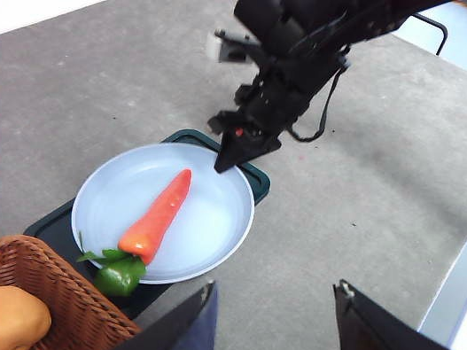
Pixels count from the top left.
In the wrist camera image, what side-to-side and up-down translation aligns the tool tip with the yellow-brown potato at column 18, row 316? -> left by 0.213 meters, down by 0.124 meters
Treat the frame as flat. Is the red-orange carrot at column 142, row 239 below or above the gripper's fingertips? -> above
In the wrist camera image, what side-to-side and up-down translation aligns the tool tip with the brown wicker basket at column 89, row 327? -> left by 0.166 meters, down by 0.147 meters
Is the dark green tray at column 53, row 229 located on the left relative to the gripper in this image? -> yes
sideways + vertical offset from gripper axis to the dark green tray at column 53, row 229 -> left by 0.251 meters, down by 0.104 meters
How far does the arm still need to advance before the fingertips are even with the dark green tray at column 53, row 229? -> about 0.303 meters
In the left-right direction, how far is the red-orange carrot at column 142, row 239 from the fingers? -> left by 0.138 meters
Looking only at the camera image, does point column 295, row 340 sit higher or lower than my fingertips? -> lower
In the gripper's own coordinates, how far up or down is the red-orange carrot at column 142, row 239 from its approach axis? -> down by 0.097 meters
